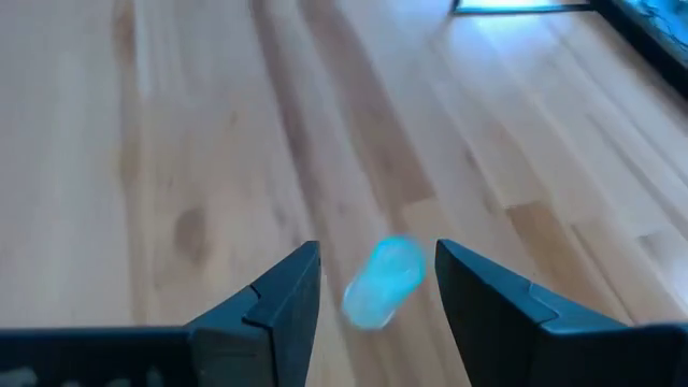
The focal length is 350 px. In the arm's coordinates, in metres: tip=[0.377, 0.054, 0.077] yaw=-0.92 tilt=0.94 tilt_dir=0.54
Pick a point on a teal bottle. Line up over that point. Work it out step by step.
Teal bottle: pixel (383, 282)
Where the gripper would land: (358, 296)
Offset right in the picture ≈ 0.006 m
Offset up in the picture ≈ 0.002 m
Picture right, in the arm's axes = (cos(yaw), sin(yaw)) = (cos(-0.92), sin(-0.92)) = (0.606, -0.796)
Picture up, in the arm's axes = (-sin(yaw), cos(yaw)) = (0.796, 0.606)
Move = offset right × picture right + offset up × picture up = 0.006 × (0.606, -0.796) + 0.002 × (0.796, 0.606) = (0.005, -0.004) m
New position = tip + move = (0.377, 0.054) + (0.005, -0.004) = (0.382, 0.050) m
Length of the move = √(0.005² + (-0.004)²) = 0.006 m
Already lined up (within 0.02 m)? 0.006 < 0.02, so yes
